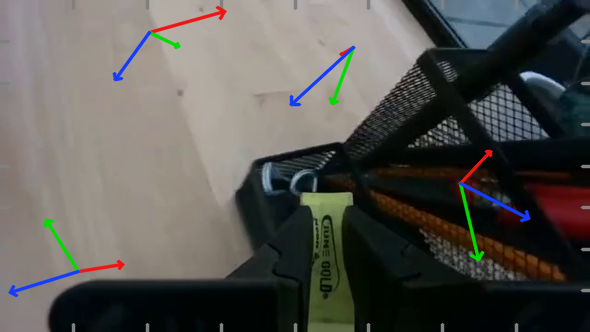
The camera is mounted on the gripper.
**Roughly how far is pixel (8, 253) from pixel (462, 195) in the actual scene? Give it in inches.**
My estimate is 6.8 in.

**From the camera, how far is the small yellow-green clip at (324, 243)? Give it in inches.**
3.7 in.

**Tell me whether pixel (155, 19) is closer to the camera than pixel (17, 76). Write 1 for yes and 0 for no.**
0

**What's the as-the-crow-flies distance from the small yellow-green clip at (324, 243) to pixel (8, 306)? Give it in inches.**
Looks like 4.5 in.

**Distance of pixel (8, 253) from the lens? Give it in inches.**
It's roughly 4.4 in from the lens.

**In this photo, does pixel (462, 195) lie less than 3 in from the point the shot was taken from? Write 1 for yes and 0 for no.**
0

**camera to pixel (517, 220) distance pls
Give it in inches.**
Maybe 3.6 in.

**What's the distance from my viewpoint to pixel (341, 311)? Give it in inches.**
I'd say 3.4 in.

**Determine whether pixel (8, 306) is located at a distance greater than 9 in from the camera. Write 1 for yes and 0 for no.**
0

